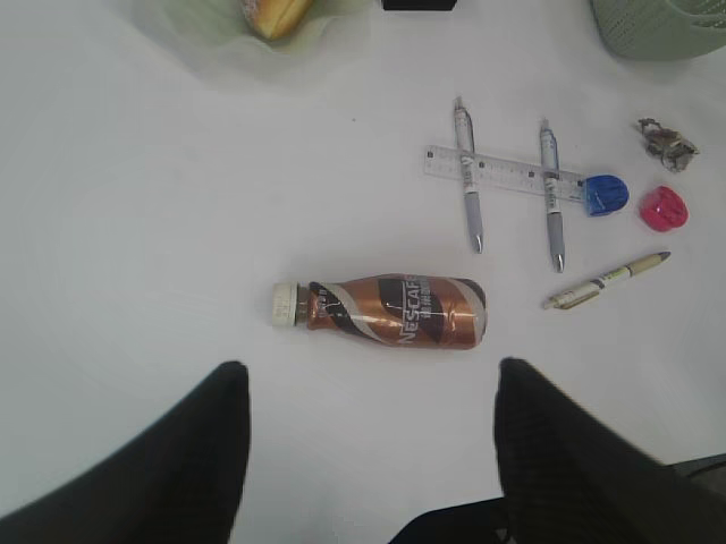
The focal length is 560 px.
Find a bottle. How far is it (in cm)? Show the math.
Position in the image: (391, 308)
Edges: (274, 305), (486, 313)
Span in the image = sqrt((486 - 274)^2 + (313 - 305)^2) = 212 px
Actual span ≈ 16.0 cm
Depth = focal length * actual span / span in the image = 560 * 16.0 / 212 = 42.3 cm
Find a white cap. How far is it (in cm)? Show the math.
Position in the image: (284, 291)
Edges: (284, 283), (284, 325)
Span in the image = 325 - 283 = 42 px
Actual span ≈ 3.1 cm
Depth = focal length * actual span / span in the image = 560 * 3.1 / 42 = 41.3 cm
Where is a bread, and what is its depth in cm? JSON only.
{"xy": [273, 17], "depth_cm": 45.3}
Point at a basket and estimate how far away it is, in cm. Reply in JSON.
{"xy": [639, 28], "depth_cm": 53.5}
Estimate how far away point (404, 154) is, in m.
0.502
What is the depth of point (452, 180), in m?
0.506
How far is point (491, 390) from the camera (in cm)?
47.2
